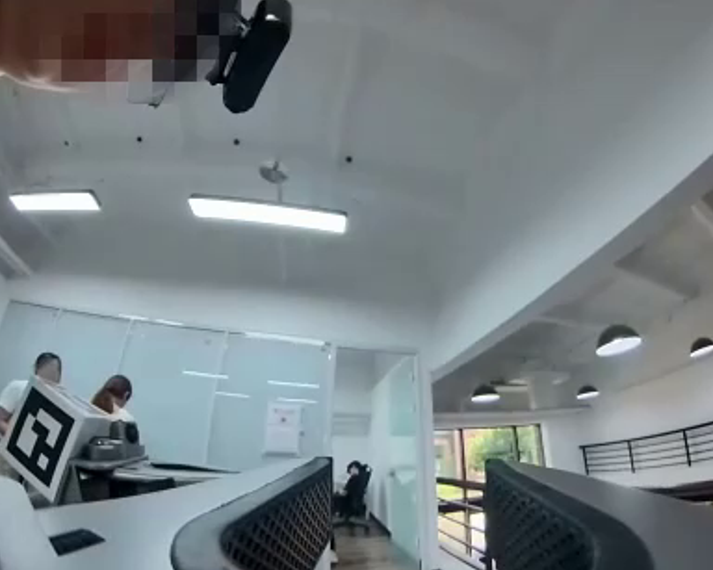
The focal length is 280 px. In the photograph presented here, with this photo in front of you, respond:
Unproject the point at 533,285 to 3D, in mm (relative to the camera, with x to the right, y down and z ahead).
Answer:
(1147, -23, 1601)

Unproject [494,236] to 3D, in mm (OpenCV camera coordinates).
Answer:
(1141, -431, 2166)

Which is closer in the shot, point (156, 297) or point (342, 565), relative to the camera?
point (342, 565)

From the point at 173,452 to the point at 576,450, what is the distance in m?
8.843

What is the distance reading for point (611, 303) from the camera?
381.9cm

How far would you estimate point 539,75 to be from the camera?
168.5 cm

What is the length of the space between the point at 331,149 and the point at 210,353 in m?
2.284

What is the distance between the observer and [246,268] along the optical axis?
3.310 meters

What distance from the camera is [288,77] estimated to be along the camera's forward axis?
2.067 metres

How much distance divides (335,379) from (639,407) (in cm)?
704.1

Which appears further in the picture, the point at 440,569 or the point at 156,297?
the point at 156,297

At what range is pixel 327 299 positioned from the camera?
322.3cm

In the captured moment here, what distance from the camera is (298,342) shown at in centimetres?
291.9

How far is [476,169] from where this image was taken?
2.478 meters

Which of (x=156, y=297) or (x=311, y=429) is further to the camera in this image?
(x=156, y=297)

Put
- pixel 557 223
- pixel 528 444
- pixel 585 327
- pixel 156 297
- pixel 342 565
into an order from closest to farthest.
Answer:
pixel 557 223
pixel 342 565
pixel 156 297
pixel 585 327
pixel 528 444

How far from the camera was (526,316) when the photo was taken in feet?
5.746

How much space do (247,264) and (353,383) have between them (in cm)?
184.1

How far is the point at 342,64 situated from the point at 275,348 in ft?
8.513

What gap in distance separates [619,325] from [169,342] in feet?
15.614

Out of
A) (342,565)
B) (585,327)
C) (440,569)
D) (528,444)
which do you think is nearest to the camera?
(440,569)

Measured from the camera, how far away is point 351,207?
3.075 metres

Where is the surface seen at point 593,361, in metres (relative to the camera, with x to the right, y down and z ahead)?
(6.238, 1.927, 5.625)
